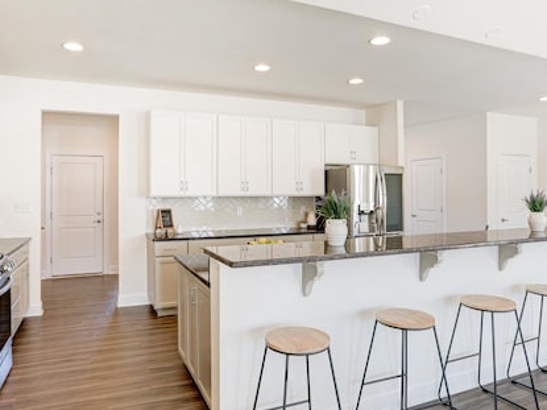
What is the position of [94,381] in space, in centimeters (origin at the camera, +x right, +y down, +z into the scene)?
(-134, 131, 279)

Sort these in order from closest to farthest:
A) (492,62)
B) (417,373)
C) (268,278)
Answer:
(268,278), (417,373), (492,62)

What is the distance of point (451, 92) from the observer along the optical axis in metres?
4.71

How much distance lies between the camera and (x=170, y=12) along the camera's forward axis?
2.47 m

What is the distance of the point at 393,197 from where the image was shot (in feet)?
17.0

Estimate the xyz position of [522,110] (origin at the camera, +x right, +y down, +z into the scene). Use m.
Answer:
(3.78, -1.47, 5.89)

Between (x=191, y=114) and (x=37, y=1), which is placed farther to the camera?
(x=191, y=114)

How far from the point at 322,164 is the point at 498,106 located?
8.99 feet

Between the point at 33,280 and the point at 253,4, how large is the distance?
3.82m

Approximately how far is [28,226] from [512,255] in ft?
15.4

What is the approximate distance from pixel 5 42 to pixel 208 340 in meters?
2.96

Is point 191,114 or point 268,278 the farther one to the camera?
point 191,114

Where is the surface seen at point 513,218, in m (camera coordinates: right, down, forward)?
(3.80, 0.19, 6.24)

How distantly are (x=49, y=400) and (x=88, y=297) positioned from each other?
2.61 m

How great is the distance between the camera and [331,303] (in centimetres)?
232

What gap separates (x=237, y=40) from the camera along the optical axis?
2.98 metres

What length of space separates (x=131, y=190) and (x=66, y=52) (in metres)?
1.76

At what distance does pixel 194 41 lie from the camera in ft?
9.84

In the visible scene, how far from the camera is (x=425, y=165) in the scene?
22.6 feet

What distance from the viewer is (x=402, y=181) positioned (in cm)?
525

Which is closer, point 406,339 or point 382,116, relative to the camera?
point 406,339

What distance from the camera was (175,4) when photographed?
7.74 ft

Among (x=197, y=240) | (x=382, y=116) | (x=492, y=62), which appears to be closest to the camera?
(x=492, y=62)
